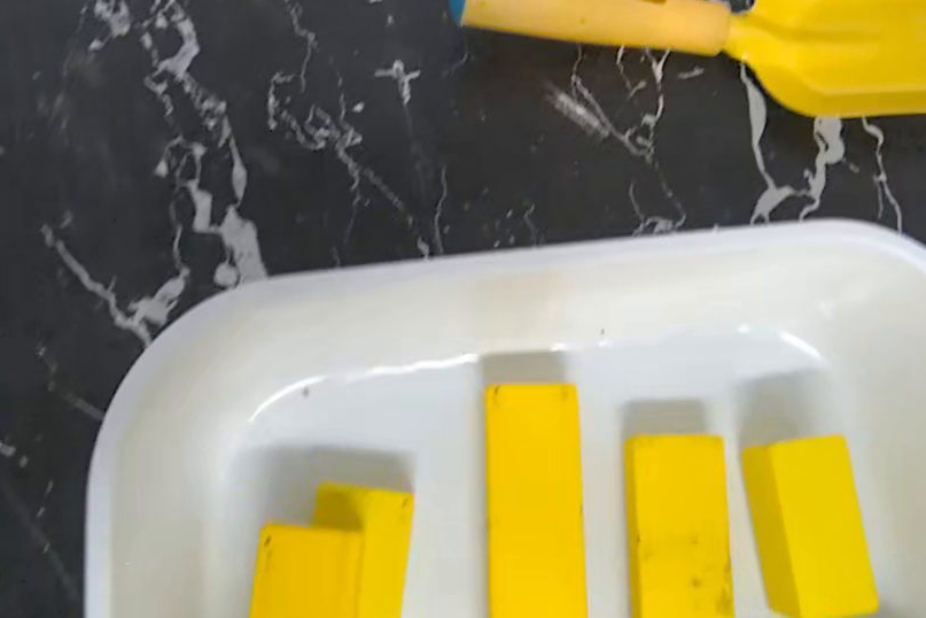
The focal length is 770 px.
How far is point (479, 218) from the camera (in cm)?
27.3
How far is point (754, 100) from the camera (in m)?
0.29
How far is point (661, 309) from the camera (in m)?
0.23
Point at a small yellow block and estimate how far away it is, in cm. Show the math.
Pixel: (806, 512)
Opposite edges: (758, 541), (860, 521)
Apparent span = √((860 − 758)² + (541 − 521)²) = 104 px
Actual span ≈ 3.0 cm
Depth = focal length × actual span ÷ apparent span = 770 × 3.0 ÷ 104 = 22.2 cm
